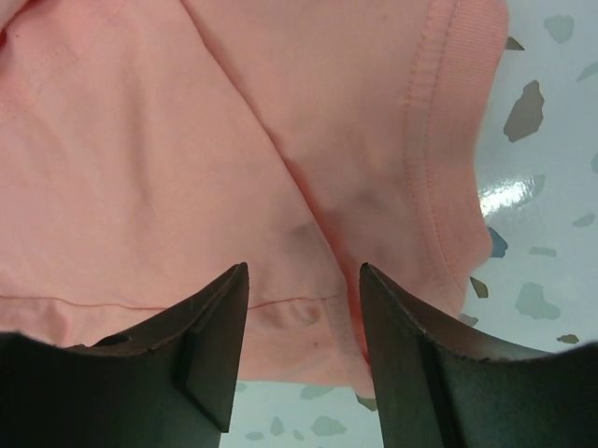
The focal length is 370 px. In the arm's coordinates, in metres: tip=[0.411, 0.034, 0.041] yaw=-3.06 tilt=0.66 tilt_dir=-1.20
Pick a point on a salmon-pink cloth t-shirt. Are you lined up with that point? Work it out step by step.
Salmon-pink cloth t-shirt: pixel (185, 139)
Spot straight below the gripper: (316, 253)
Gap right in the image ~ -0.062 m
Gap up in the image ~ 0.052 m
Image right, in the arm's axes = (cos(yaw), sin(yaw)) = (cos(-3.06), sin(-3.06)) = (-0.997, -0.082)
Image up, in the arm's axes = (-sin(yaw), cos(yaw)) = (0.082, -0.997)
Move = gap right * image right + gap up * image up = -0.062 * (-0.997, -0.082) + 0.052 * (0.082, -0.997) = (0.066, -0.047) m
New position = tip + move = (0.411, 0.034) + (0.066, -0.047) = (0.477, -0.013) m
Length of the move = sqrt(0.066**2 + (-0.047)**2) = 0.081 m
Lined up (within 0.02 m)? 0.081 >= 0.02, so no
